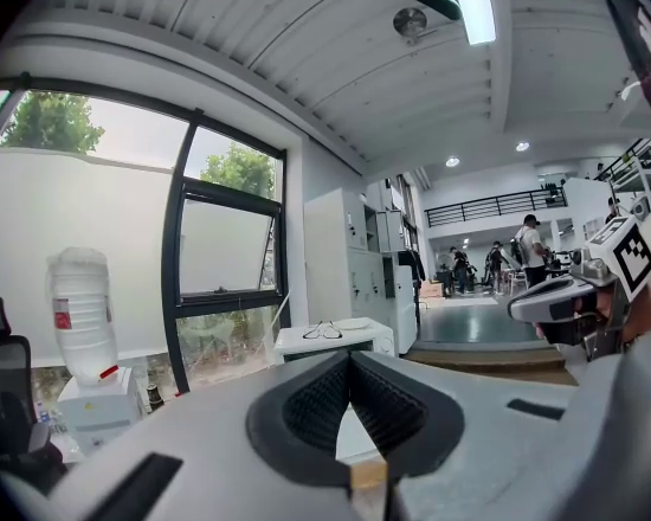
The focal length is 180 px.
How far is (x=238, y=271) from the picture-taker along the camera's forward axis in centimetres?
157.2

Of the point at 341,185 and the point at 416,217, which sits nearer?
the point at 341,185

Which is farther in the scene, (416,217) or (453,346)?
(416,217)

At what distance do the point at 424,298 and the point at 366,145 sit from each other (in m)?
4.540

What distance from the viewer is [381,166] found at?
231.6cm

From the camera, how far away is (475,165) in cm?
463.1

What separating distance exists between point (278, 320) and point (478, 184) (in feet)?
25.265

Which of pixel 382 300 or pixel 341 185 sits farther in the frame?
pixel 341 185

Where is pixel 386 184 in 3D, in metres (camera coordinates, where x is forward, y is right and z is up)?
(3.402, 1.236, 1.597)

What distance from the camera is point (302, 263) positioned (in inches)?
58.65

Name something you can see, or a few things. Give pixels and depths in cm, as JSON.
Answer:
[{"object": "oven", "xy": [330, 342], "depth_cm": 55.8}]

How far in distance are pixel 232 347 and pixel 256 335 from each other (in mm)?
250

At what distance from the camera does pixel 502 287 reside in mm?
3639

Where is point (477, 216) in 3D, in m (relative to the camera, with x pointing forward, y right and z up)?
(5.045, 5.450, 1.665)

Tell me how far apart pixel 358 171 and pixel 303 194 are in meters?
1.233

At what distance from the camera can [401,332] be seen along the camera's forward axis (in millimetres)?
1729

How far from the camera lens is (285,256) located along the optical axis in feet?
5.357

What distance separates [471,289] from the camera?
14.433 ft
